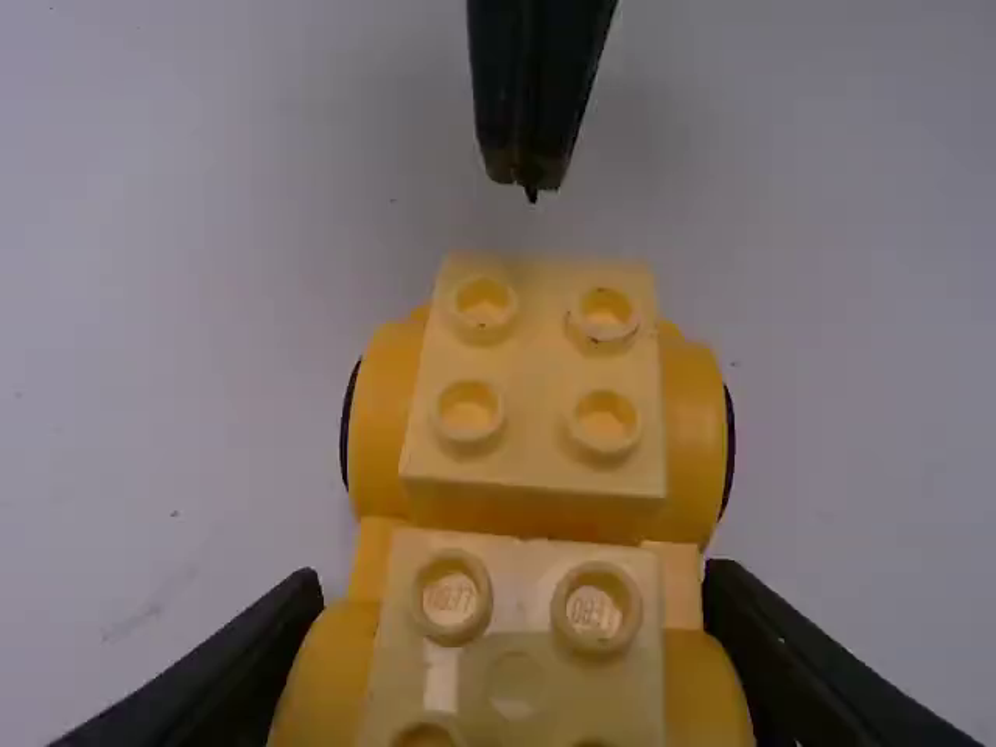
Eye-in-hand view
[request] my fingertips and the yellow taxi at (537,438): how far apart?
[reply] 3.4 cm
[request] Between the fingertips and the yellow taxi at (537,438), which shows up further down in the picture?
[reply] the fingertips
